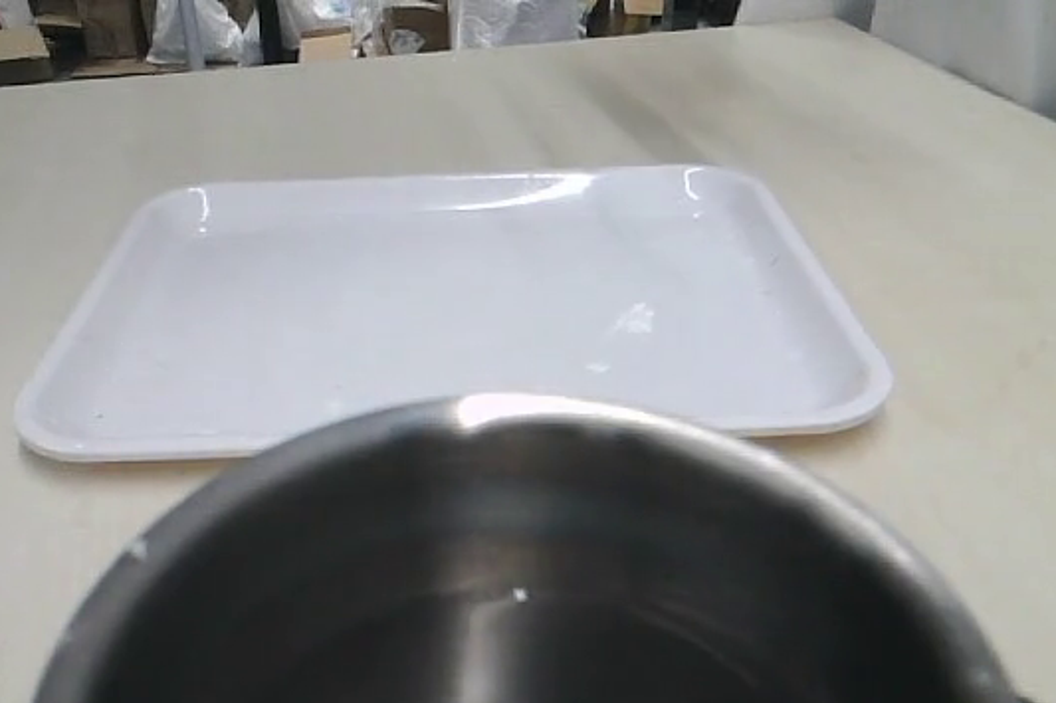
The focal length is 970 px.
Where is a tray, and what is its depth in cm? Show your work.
Pixel: (256, 311)
Edges: (64, 327), (840, 295)
Size in the image = sqrt((840 - 64)^2 + (327 - 295)^2) = 777 px
True size: about 26.3 cm
Distance = focal length * true size / size in the image = 970 * 26.3 / 777 = 32.8 cm
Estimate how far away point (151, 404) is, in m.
0.307
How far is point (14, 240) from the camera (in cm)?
41.4
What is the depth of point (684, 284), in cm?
36.7
